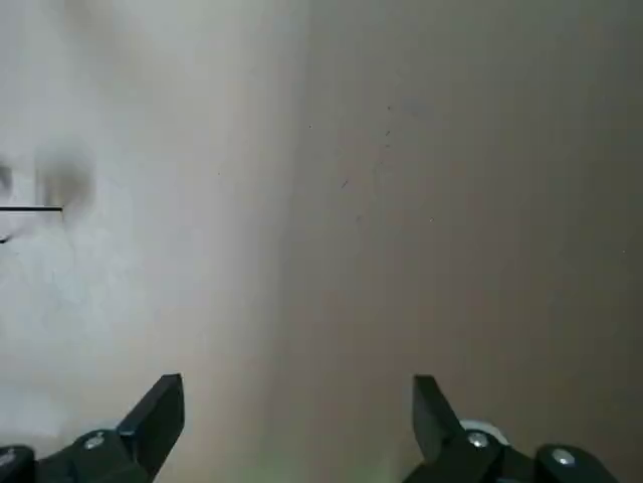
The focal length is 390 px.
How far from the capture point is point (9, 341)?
63.6 cm

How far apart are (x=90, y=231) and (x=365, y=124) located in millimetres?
461

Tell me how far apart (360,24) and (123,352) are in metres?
0.635

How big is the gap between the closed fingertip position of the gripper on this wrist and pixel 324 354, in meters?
0.496

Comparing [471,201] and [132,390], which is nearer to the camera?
[471,201]

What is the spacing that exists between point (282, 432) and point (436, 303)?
335mm

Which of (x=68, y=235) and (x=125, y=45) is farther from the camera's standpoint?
(x=68, y=235)

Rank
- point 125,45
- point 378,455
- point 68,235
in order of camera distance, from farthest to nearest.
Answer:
point 378,455 > point 68,235 > point 125,45

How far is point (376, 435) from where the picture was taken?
2.141 ft

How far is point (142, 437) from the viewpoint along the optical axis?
10.8cm

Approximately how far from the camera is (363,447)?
0.656 meters

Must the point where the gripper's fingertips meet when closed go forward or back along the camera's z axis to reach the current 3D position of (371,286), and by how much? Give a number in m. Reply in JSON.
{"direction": "forward", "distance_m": 0.464}

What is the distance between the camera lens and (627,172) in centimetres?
59.4

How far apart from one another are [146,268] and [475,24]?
62.4 cm

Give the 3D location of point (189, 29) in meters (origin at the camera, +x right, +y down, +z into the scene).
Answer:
(-0.197, -0.315, 0.571)

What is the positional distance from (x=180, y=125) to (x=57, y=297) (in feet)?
1.127

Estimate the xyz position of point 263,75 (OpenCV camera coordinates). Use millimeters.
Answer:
(-88, -249, 579)

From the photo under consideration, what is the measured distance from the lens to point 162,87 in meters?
0.582

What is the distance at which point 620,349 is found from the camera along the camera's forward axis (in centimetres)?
63.1

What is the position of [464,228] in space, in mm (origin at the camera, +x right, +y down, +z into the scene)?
(222, -22, 607)

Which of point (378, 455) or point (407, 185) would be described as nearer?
point (407, 185)

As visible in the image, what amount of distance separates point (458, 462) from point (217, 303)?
0.575 m

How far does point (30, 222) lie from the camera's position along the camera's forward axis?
0.610m

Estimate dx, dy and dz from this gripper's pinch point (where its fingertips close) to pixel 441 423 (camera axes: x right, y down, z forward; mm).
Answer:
(41, -5, -49)

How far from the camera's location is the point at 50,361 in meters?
0.640

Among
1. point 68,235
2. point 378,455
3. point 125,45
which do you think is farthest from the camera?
point 378,455

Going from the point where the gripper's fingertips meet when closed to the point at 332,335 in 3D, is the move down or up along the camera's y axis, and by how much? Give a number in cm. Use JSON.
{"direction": "down", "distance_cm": 9.5}
